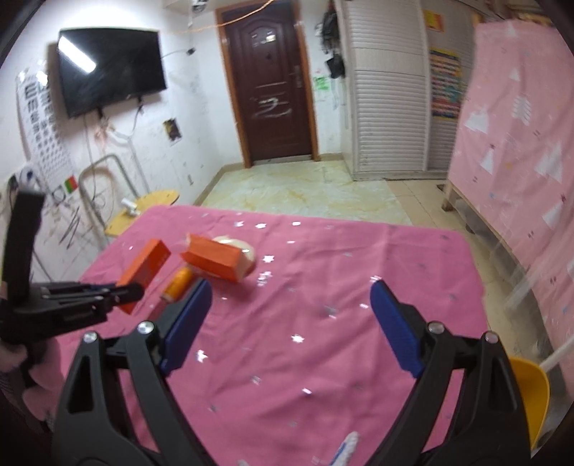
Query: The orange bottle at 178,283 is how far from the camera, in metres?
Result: 0.23 m
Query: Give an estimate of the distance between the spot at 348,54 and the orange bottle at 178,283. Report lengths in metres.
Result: 1.89 m
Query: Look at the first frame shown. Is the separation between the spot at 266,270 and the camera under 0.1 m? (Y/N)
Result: N
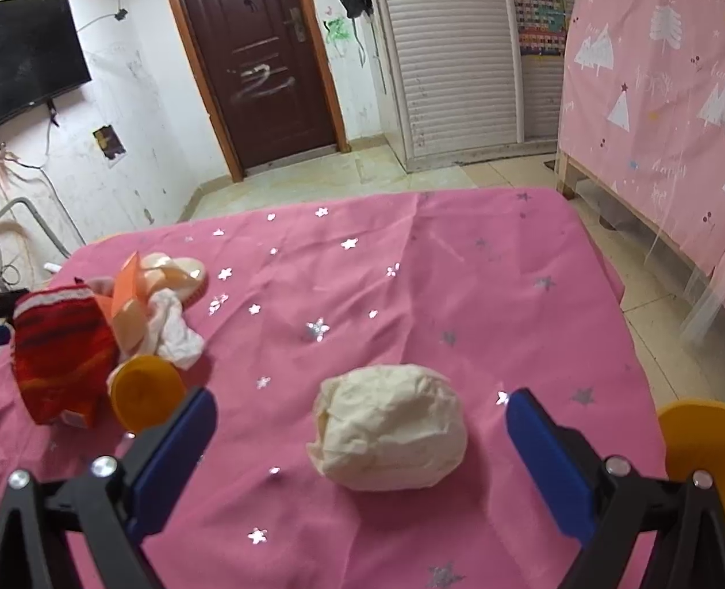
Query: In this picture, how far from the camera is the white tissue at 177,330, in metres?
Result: 0.19 m
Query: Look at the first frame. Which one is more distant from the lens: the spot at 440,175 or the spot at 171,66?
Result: The spot at 440,175
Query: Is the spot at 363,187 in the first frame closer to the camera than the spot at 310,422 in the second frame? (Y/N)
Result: N
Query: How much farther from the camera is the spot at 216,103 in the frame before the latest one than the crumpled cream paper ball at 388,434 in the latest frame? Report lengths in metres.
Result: 2.04 m
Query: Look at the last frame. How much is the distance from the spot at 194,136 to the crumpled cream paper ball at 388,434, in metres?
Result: 2.71 m
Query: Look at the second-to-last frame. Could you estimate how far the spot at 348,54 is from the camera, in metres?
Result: 1.32 m
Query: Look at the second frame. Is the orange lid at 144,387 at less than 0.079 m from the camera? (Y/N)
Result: N
